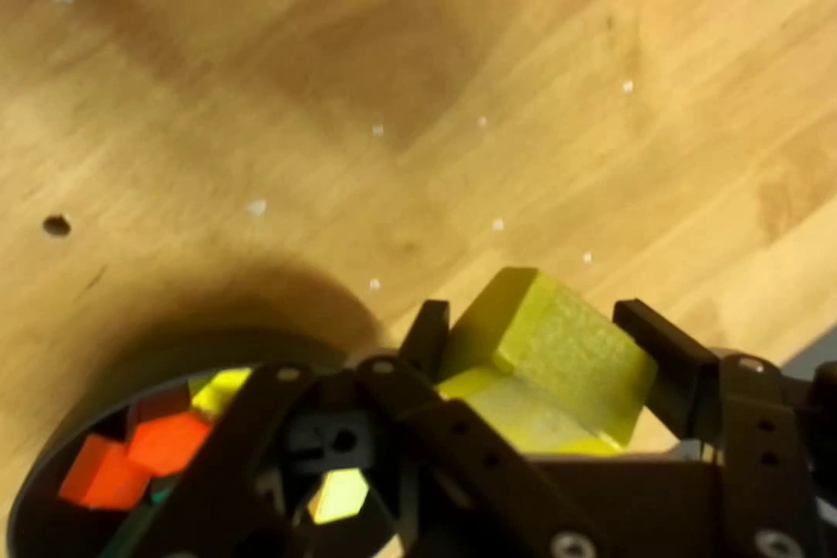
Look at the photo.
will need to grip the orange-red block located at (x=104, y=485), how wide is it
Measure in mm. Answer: 35
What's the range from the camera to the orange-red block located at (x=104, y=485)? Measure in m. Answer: 0.258
